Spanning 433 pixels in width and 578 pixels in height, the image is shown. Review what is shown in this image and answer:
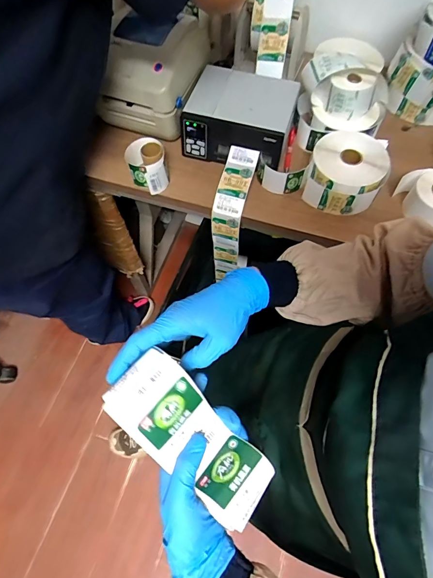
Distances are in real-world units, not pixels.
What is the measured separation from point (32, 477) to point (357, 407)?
4.762 ft

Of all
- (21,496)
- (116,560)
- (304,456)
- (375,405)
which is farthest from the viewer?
(21,496)

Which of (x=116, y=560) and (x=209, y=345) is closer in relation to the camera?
(x=209, y=345)

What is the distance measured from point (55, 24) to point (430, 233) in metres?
0.52

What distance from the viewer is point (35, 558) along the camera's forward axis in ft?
3.64

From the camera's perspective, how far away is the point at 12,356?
4.822ft

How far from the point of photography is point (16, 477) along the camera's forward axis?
1.32m

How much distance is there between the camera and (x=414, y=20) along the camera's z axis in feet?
2.23

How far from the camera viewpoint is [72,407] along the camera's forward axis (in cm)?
142.9

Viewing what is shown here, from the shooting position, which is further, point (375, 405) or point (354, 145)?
point (354, 145)

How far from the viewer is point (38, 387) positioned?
1.40 meters

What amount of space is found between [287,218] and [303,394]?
37.2 centimetres

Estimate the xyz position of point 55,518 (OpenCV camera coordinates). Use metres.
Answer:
(-0.536, 0.764, 1.158)

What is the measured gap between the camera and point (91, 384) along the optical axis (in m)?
1.44

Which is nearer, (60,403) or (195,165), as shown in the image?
(195,165)

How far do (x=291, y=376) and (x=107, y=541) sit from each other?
3.531 ft

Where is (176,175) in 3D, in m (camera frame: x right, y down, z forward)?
(-0.089, -0.257, 0.769)

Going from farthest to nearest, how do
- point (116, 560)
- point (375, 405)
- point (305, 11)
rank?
point (116, 560) > point (305, 11) > point (375, 405)

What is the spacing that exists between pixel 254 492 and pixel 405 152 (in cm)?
76.3

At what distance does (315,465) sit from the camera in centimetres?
42.6

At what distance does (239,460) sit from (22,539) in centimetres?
139.5

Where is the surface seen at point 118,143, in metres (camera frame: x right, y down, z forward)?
(-0.233, -0.348, 0.821)

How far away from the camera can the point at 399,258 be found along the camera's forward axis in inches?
14.55
